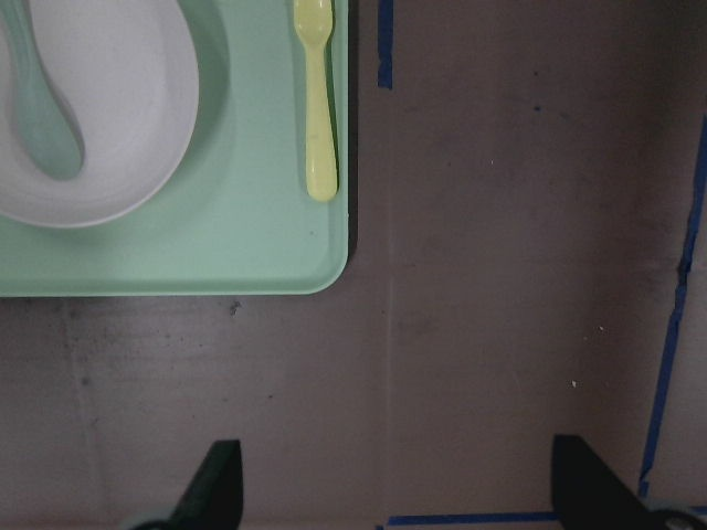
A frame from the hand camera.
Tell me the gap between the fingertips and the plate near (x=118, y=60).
~31.5 centimeters
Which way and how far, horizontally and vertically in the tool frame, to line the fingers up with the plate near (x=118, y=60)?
left: 17.2 centimeters, up: 17.6 centimeters
